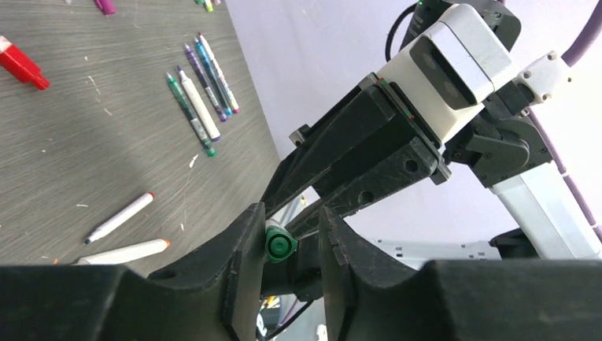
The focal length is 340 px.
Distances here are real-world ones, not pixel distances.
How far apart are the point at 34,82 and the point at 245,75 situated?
41.4cm

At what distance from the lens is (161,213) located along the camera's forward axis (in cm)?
35.8

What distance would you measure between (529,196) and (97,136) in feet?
1.32

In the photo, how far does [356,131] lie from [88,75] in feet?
0.85

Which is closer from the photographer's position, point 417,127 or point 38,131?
point 417,127

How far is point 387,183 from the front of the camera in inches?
7.86

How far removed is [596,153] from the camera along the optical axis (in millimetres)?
604

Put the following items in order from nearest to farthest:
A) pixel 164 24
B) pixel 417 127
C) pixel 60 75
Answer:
pixel 417 127
pixel 60 75
pixel 164 24

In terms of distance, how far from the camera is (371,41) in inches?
24.68

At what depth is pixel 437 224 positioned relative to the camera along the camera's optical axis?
0.76m

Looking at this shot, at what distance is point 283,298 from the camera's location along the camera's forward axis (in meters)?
0.57

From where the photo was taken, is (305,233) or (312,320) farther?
(312,320)

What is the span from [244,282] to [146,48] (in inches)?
15.16

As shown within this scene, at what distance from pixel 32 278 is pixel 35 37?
320mm

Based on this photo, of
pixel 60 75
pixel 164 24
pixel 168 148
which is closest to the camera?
pixel 60 75

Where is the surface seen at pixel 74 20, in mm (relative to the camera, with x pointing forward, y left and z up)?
(304, 206, 137)

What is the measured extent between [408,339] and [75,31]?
1.215 feet

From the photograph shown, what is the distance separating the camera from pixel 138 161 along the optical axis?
343mm

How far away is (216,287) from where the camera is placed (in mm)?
56

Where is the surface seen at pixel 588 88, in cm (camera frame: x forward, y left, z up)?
(57.0, -48.1, 13.7)

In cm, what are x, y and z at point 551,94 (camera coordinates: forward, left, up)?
(15.9, -11.7, 3.6)

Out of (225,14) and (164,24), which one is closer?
(164,24)

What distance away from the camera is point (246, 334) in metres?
0.09
